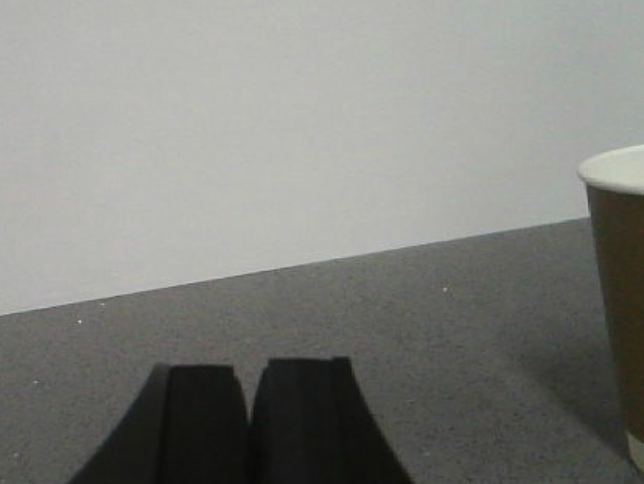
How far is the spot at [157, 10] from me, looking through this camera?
About 0.623 meters.

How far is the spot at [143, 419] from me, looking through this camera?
About 0.096 meters.

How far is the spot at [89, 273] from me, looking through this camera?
About 0.666 meters.

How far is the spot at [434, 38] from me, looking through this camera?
About 0.669 meters.

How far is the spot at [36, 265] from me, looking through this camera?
About 0.656 meters.

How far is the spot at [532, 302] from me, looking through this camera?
About 0.554 meters.

